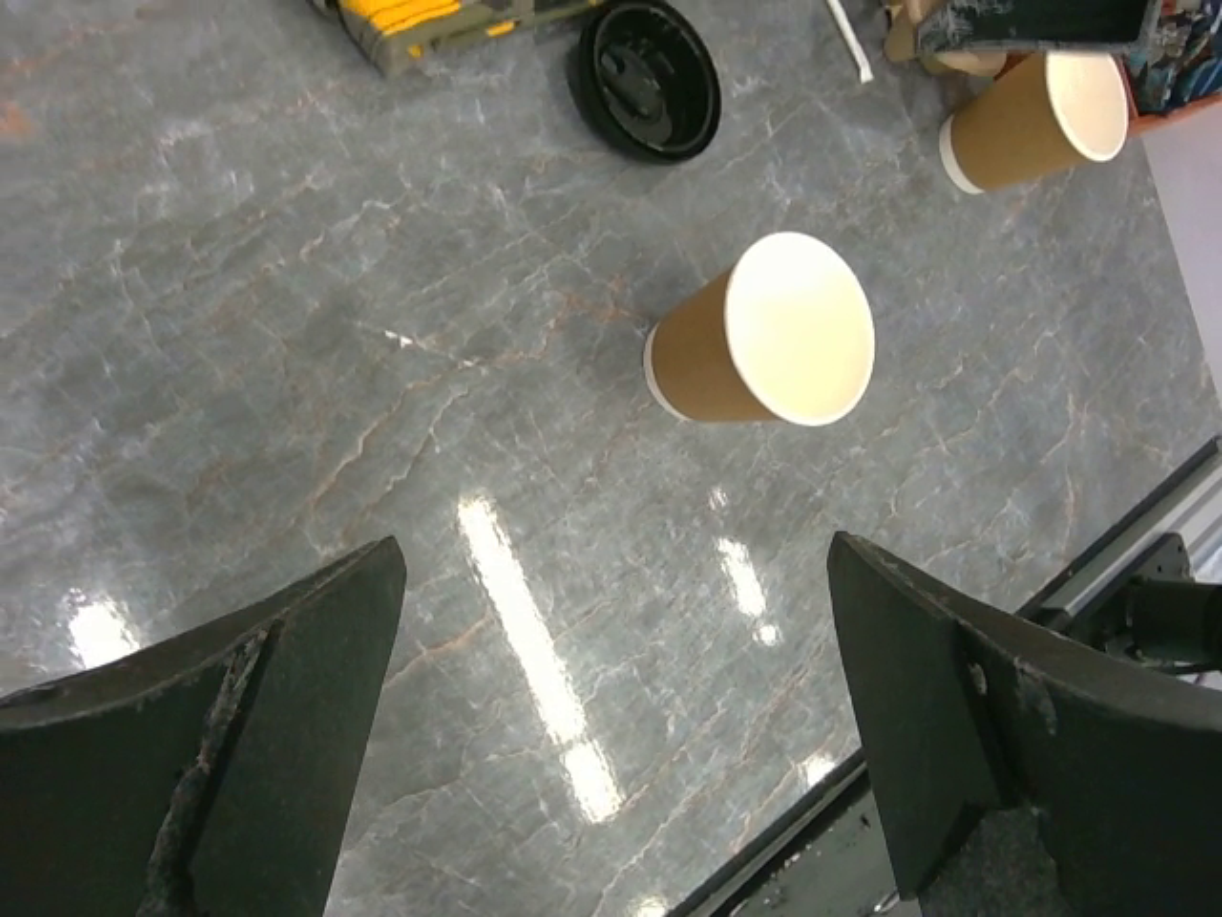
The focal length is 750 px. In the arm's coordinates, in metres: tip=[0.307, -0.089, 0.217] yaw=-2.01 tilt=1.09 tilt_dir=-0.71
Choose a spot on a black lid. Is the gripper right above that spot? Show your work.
Black lid: at (646, 90)
Going straight down, the gripper lands at: (403, 562)
Gap right in the picture ≈ 0.118 m
Gap up in the picture ≈ 0.259 m
Picture right, in the arm's axes = (cos(yaw), sin(yaw)) = (cos(-2.01), sin(-2.01)) = (-0.425, -0.905)
Picture up, in the arm's axes = (-sin(yaw), cos(yaw)) = (0.905, -0.425)
Move = gap right · picture right + gap up · picture up = 0.118 · (-0.425, -0.905) + 0.259 · (0.905, -0.425) = (0.184, -0.217) m
Target = tip + move = (0.307, -0.089) + (0.184, -0.217) = (0.491, -0.306) m
Distance to move = √(0.184² + (-0.217)²) = 0.285 m
Lined up (within 0.02 m)? 0.285 ≥ 0.02, so no
